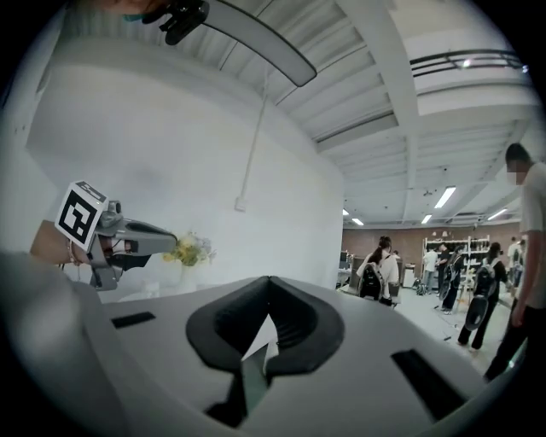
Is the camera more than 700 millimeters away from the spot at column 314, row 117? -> yes
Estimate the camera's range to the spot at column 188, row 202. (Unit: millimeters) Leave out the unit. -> 717
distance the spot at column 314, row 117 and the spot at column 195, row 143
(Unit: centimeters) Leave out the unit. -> 143.6
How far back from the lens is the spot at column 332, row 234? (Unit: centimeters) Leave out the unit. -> 193.9
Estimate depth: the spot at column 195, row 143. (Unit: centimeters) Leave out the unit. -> 74.2
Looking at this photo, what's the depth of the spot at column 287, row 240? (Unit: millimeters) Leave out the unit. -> 1265
